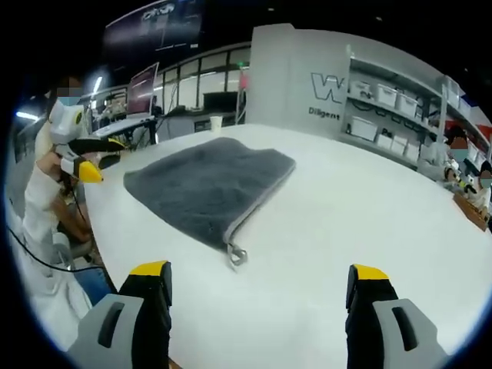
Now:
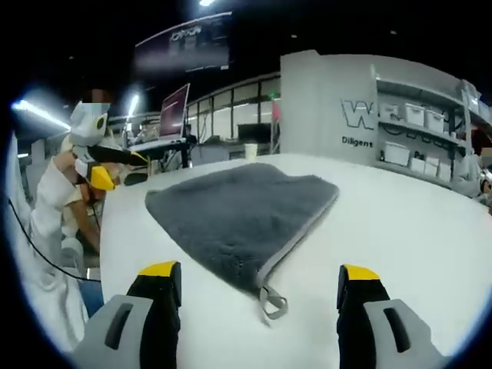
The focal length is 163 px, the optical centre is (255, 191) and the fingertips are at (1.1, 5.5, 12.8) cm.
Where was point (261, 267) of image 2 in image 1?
[227, 228]
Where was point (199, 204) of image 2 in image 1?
[173, 181]
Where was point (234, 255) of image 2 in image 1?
[206, 222]
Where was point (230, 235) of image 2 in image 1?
[202, 206]
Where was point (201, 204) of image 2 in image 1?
[174, 180]
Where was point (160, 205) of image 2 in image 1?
[138, 185]
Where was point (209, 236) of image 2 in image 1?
[184, 208]
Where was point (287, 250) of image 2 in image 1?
[246, 216]
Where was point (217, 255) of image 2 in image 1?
[192, 223]
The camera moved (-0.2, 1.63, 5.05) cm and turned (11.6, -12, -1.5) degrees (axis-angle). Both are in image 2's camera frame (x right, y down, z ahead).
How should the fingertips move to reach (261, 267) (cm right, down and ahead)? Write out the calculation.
Match in image 1: (227, 228)
Lens distortion: small
Corrected for the turn = (227, 228) rotated by (-11.6, 12, 1.5) degrees = (259, 264)
Parallax in y = 264 − 267 = -3 px, too small to triangulate
Estimated depth ≈ 13.6 cm
Right of the camera ≈ 0.5 cm
Down from the camera ≈ 6.9 cm
Offset = (right, down, depth) − fingertips = (0.5, 6.9, 13.6) − (1.1, 5.5, 12.8) = (-0.6, 1.4, 0.8) cm
Between the fingers? maybe
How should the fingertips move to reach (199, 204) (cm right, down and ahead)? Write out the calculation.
Match in image 1: (173, 181)
Lens distortion: too large to triangulate
Estimated depth ≈ 27.7 cm
Right of the camera ≈ -9.9 cm
Down from the camera ≈ 2.4 cm
Offset = (right, down, depth) − fingertips = (-9.9, 2.4, 27.7) − (1.1, 5.5, 12.8) = (-11.0, -3.1, 14.9) cm
Between the fingers? no
